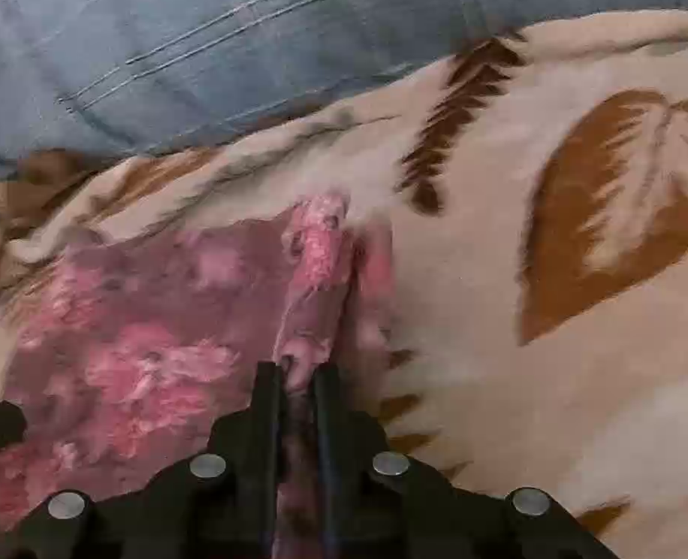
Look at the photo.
> Say which is nearer to the lens: the garment @ x=147, y=339 or the spot at pixel x=602, y=392.
the spot at pixel x=602, y=392
> How far from the camera would you say the spot at pixel x=270, y=91 is?
33.4 centimetres
> Estimate the distance from the camera to the cream blanket @ x=619, y=414.
12.0 centimetres
